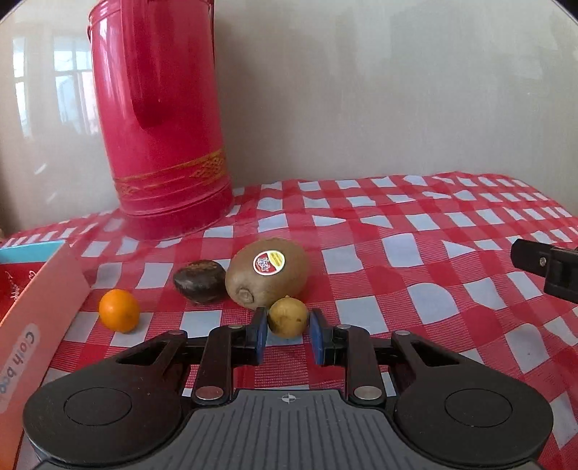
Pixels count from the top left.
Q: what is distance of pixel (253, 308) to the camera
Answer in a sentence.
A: Its depth is about 17.0 cm.
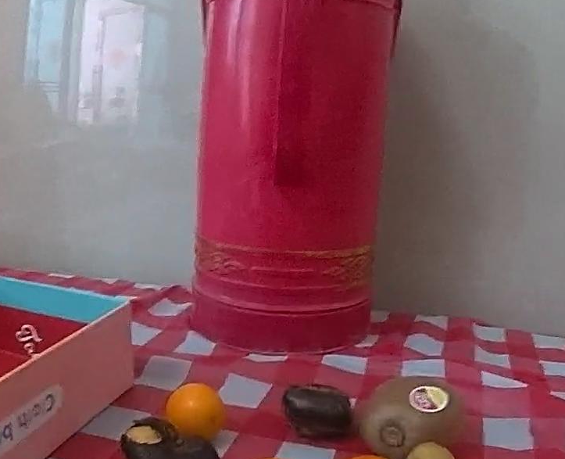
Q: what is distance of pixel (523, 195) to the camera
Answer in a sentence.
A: Its depth is about 50.1 cm.
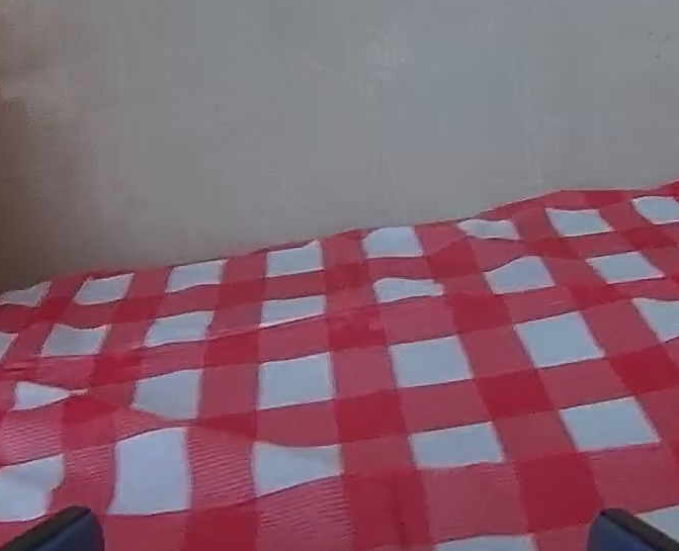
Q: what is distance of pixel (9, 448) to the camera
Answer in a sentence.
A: Its depth is about 28.4 cm.
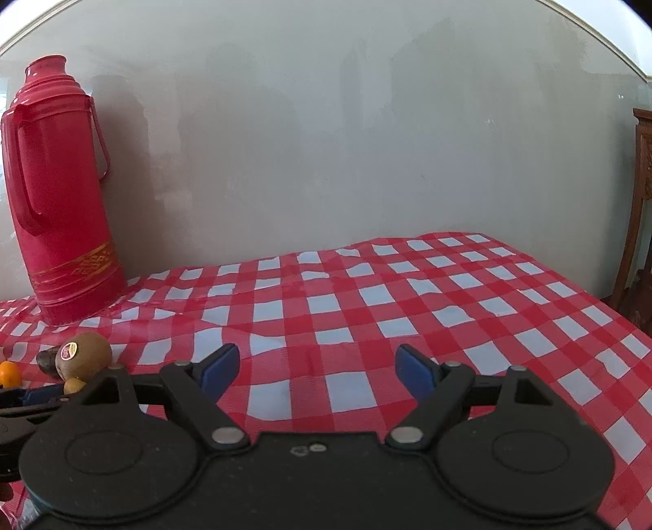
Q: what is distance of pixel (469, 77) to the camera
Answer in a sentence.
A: Its depth is about 38.2 cm.
